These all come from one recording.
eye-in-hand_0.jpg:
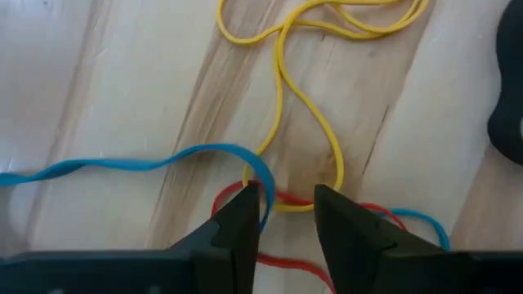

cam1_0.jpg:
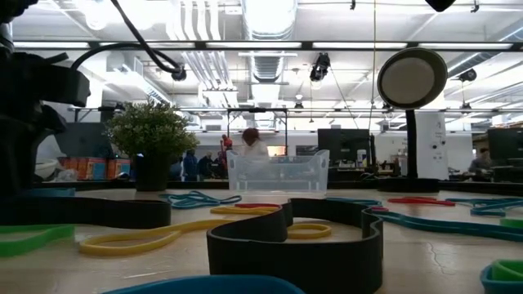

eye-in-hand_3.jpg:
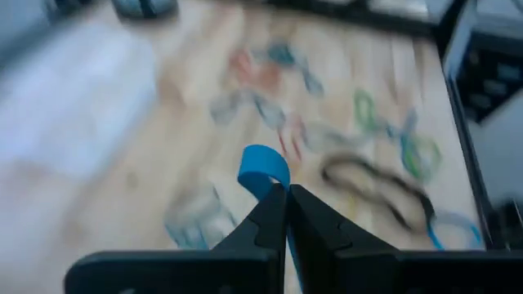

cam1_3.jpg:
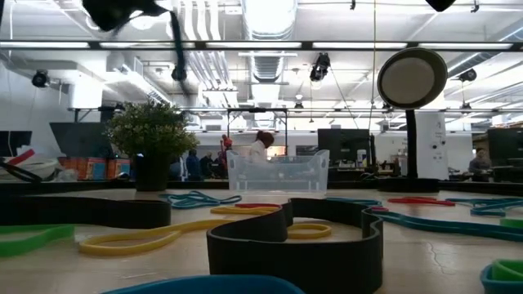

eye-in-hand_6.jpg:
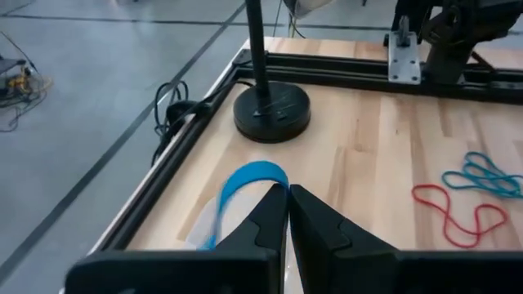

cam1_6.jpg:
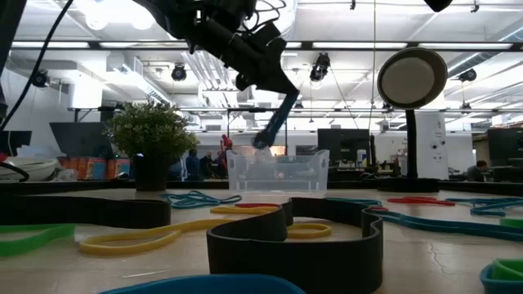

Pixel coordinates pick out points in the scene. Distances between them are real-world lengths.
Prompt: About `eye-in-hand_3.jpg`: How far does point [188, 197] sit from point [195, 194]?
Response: Best guess: 0.4 inches.

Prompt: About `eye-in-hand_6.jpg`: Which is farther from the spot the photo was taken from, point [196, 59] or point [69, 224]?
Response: The farther one is point [196, 59].

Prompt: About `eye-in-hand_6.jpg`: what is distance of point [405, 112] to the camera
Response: The camera is 16.5 inches from point [405, 112].

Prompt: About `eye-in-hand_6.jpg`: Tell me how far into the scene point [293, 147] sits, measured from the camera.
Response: Close to 15.6 inches.

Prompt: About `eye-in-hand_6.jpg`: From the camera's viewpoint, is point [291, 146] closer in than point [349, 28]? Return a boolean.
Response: True

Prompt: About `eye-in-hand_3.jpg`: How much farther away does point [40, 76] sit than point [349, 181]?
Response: Depth difference is 2.3 inches.

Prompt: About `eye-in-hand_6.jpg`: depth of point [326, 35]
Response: About 94.0 inches.

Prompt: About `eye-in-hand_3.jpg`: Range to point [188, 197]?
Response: About 12.7 inches.

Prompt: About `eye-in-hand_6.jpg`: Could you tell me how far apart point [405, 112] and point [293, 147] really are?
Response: It comes to 7.6 inches.

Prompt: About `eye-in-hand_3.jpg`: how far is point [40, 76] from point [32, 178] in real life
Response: It comes to 7.6 inches.

